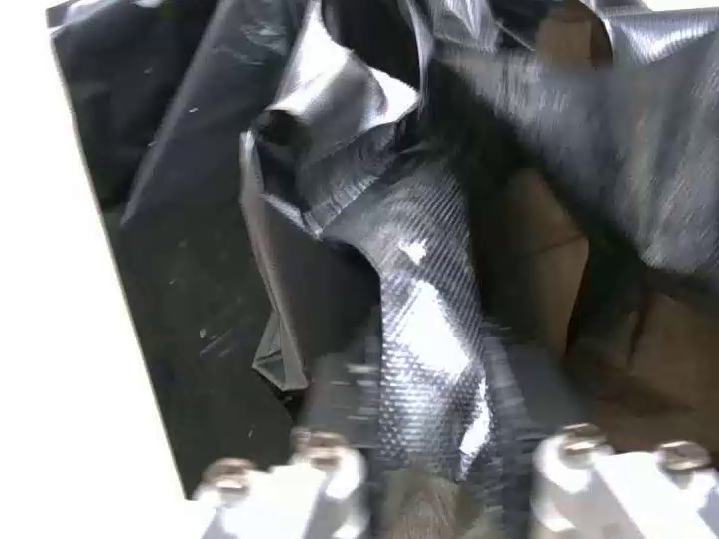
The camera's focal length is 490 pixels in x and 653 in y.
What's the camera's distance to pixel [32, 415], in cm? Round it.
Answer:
28 centimetres
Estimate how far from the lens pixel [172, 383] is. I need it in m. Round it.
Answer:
0.30 metres
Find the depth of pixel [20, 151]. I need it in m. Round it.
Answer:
0.27 metres
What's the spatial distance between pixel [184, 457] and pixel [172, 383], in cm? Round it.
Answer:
4 centimetres
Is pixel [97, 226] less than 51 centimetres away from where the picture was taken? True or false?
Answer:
true
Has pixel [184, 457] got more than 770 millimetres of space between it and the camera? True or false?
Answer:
false
